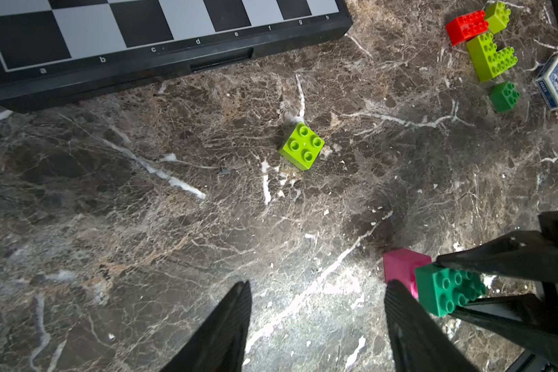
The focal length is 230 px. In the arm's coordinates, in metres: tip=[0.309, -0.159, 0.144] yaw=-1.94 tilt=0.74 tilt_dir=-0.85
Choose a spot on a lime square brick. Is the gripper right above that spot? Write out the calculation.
Lime square brick: at (300, 149)
Where the gripper would land: (259, 241)
Error right in the image ≈ 0.032 m
Error up in the image ≈ 0.079 m
Image right, in the arm's axes = (cos(yaw), sin(yaw)) = (cos(-1.94), sin(-1.94)) = (-0.361, -0.933)
Image up, in the arm's axes = (-sin(yaw), cos(yaw)) = (0.933, -0.361)
Move = error right × image right + error up × image up = 0.032 × (-0.361, -0.933) + 0.079 × (0.933, -0.361) = (0.062, -0.058) m
New position = tip + move = (0.309, -0.159) + (0.062, -0.058) = (0.371, -0.217) m
Distance to move = √(0.062² + (-0.058)²) = 0.085 m
Lined up (within 0.02 m)? 0.085 ≥ 0.02, so no
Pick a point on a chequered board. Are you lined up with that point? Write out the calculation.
Chequered board: at (70, 8)
Where the gripper would land: (259, 241)
Error right in the image ≈ -0.137 m
Error up in the image ≈ 0.153 m
Image right, in the arm's axes = (cos(yaw), sin(yaw)) = (cos(-1.94), sin(-1.94)) = (-0.361, -0.933)
Image up, in the arm's axes = (-sin(yaw), cos(yaw)) = (0.933, -0.361)
Move = error right × image right + error up × image up = -0.137 × (-0.361, -0.933) + 0.153 × (0.933, -0.361) = (0.192, 0.073) m
New position = tip + move = (0.309, -0.159) + (0.192, 0.073) = (0.501, -0.086) m
Distance to move = √(0.192² + 0.073²) = 0.205 m
Lined up (within 0.02 m)? 0.205 ≥ 0.02, so no
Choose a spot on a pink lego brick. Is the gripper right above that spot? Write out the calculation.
Pink lego brick: at (403, 260)
Where the gripper would land: (259, 241)
Error right in the image ≈ 0.139 m
Error up in the image ≈ -0.020 m
Image right, in the arm's axes = (cos(yaw), sin(yaw)) = (cos(-1.94), sin(-1.94)) = (-0.361, -0.933)
Image up, in the arm's axes = (-sin(yaw), cos(yaw)) = (0.933, -0.361)
Move = error right × image right + error up × image up = 0.139 × (-0.361, -0.933) + (-0.020) × (0.933, -0.361) = (-0.069, -0.122) m
New position = tip + move = (0.309, -0.159) + (-0.069, -0.122) = (0.240, -0.281) m
Distance to move = √((-0.069)² + (-0.122)²) = 0.140 m
Lined up (within 0.02 m)? 0.140 ≥ 0.02, so no
